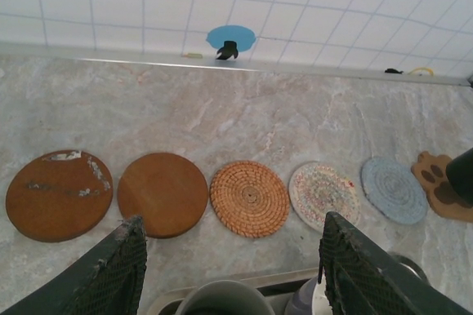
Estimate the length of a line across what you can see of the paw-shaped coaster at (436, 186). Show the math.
True size ~ 12.0 cm
Edge pixels: (423, 151), (462, 221)
Size in the image = sqrt((462 - 423)**2 + (221 - 151)**2) = 80 px
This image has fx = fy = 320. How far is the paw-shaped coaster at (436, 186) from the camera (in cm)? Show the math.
Depth = focal length * true size / size in the image = 320 * 12.0 / 80 = 48.0 cm
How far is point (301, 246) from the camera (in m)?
0.399
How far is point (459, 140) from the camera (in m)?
0.598
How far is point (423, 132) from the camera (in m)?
0.589
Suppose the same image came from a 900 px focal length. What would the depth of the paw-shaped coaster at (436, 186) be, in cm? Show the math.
Depth = focal length * true size / size in the image = 900 * 12.0 / 80 = 135.0 cm
